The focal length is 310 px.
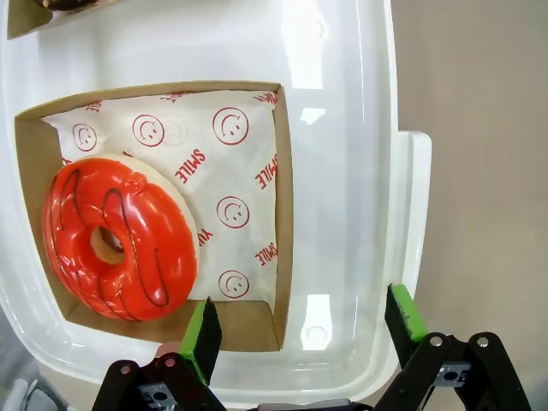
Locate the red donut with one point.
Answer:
(120,248)

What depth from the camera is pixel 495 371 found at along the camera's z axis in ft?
0.223

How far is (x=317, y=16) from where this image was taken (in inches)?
5.20

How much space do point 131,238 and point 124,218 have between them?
0.010m

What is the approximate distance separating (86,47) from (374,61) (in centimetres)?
14.9

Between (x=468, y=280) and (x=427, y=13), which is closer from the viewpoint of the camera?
(x=427, y=13)

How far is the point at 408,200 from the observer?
5.80 inches

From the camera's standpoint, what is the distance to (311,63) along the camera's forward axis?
141 mm

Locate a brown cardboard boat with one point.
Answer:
(282, 214)

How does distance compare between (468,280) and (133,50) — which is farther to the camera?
(468,280)

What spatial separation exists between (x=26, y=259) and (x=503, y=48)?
36.3cm

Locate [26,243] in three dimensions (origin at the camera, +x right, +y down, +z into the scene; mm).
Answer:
(-180, 23, 181)

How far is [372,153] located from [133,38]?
0.136 metres

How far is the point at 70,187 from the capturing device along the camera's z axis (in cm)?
13.8

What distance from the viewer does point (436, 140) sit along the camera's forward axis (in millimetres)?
150

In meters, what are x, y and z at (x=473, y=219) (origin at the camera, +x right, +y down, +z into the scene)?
(0.129, 0.005, 0.166)

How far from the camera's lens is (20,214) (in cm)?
17.2

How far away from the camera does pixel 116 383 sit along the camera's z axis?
84 millimetres
